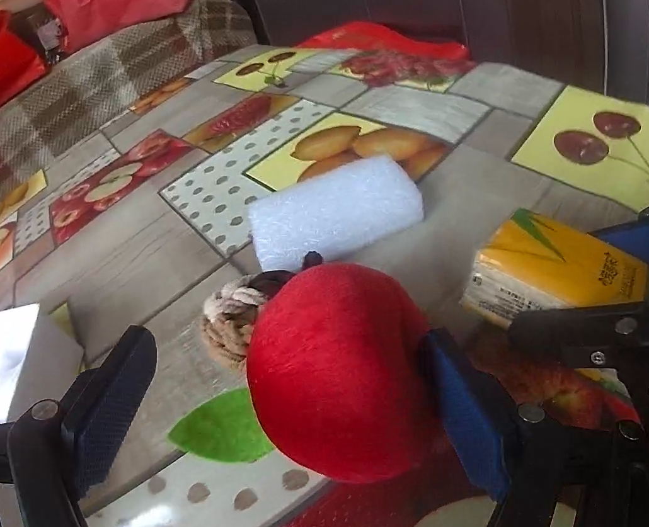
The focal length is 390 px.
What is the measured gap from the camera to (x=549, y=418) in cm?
7.2

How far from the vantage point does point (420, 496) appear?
11.1 cm

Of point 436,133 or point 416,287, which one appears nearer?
point 416,287

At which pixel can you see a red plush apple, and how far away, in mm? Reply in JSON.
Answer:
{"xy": [336, 372], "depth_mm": 96}

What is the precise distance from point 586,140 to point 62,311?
37.2 centimetres

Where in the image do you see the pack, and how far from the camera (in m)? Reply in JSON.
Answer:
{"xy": [544, 265], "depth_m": 0.119}

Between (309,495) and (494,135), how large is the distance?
0.765 ft

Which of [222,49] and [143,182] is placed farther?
[222,49]

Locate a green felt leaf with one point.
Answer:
(223, 429)

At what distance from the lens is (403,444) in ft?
0.311

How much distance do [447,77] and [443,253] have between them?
0.204m

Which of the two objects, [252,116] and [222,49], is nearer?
[252,116]

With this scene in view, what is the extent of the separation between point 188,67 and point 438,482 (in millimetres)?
696

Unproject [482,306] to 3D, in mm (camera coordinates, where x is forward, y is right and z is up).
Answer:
(145, 63, -17)

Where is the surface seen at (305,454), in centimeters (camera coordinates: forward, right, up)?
(9.9, -0.4, -5.4)

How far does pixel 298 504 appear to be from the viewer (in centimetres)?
11.8

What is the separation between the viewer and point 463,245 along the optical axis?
7.11 inches

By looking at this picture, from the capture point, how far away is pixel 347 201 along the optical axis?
7.75 inches

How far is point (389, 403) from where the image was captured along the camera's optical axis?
9.4 cm

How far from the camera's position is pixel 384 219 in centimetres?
19.4
